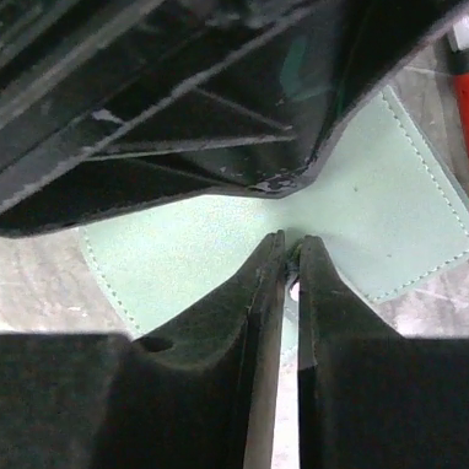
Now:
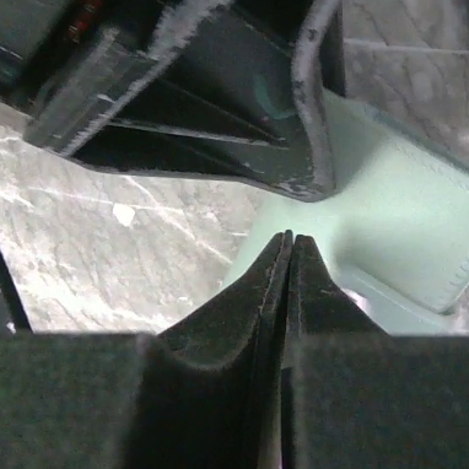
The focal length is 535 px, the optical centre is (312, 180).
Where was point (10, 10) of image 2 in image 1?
moved
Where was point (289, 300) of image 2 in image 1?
on the gripper
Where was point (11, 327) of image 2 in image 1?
out of view
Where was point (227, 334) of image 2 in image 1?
on the gripper
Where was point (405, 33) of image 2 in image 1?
hidden
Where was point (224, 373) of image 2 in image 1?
on the gripper
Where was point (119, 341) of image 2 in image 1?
on the gripper
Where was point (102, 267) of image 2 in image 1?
out of view
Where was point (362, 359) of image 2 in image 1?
on the gripper
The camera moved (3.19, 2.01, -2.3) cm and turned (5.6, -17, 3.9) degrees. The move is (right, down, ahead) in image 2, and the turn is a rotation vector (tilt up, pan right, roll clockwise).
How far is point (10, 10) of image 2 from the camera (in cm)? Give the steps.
Match in image 1: it moved, so can't triangulate
Estimated depth ≈ 8.6 cm
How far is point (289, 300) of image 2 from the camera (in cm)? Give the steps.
Match in image 1: it moves with the camera, so can't triangulate
Estimated depth ≈ 9.8 cm
